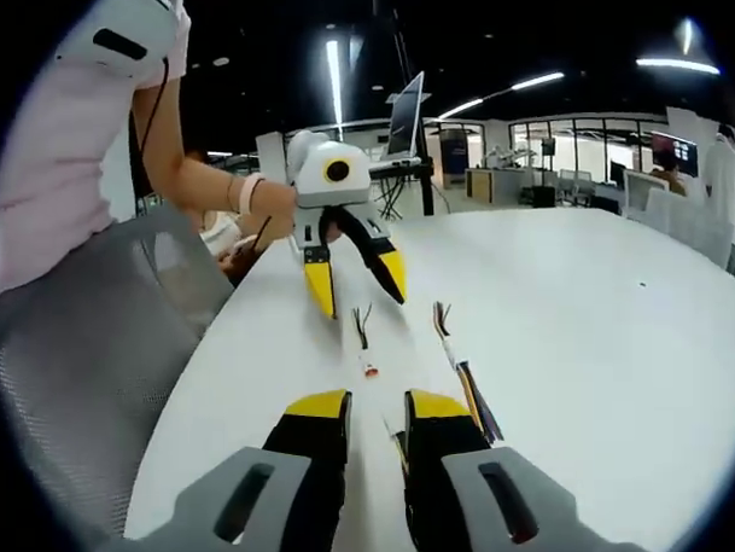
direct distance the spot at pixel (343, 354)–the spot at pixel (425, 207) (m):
0.702
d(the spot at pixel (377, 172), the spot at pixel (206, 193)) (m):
0.408
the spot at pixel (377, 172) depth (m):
0.592
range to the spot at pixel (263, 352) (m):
0.220
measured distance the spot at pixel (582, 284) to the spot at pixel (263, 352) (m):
0.388
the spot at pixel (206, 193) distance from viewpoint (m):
0.308
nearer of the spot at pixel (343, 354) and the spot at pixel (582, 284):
spot at pixel (343, 354)
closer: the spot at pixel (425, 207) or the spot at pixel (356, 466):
spot at pixel (356, 466)
